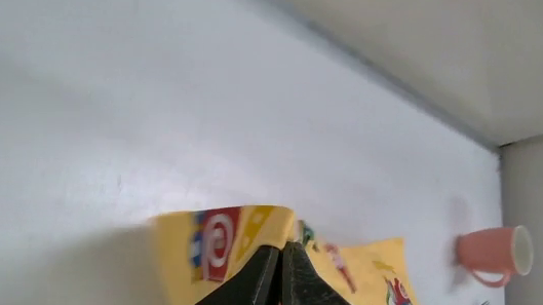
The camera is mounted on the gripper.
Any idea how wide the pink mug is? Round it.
~12 centimeters
